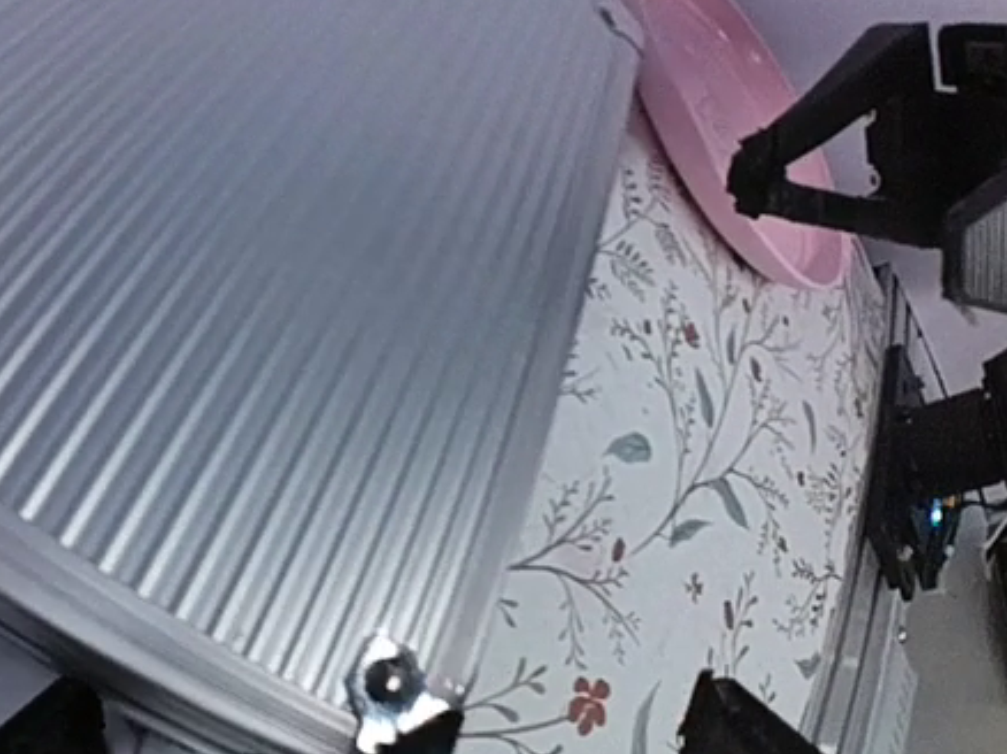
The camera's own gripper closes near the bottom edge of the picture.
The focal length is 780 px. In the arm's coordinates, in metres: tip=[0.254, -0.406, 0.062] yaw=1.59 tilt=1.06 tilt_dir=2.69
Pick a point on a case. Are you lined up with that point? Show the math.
Case: pixel (141, 148)
Where the gripper would land if lowered straight down: (395, 727)
Gap right in the image ≈ -0.046 m
Gap up in the image ≈ 0.067 m
Image right, in the arm's axes = (cos(yaw), sin(yaw)) = (cos(1.59), sin(1.59)) = (-0.019, 1.000)
Image up, in the arm's axes = (-sin(yaw), cos(yaw)) = (-1.000, -0.019)
Move = gap right × image right + gap up × image up = -0.046 × (-0.019, 1.000) + 0.067 × (-1.000, -0.019) = (-0.066, -0.047) m
Goal = tip + move = (0.254, -0.406) + (-0.066, -0.047) = (0.188, -0.453) m
Distance to move = √((-0.066)² + (-0.047)²) = 0.081 m
Lined up (within 0.02 m)? 0.081 ≥ 0.02, so no
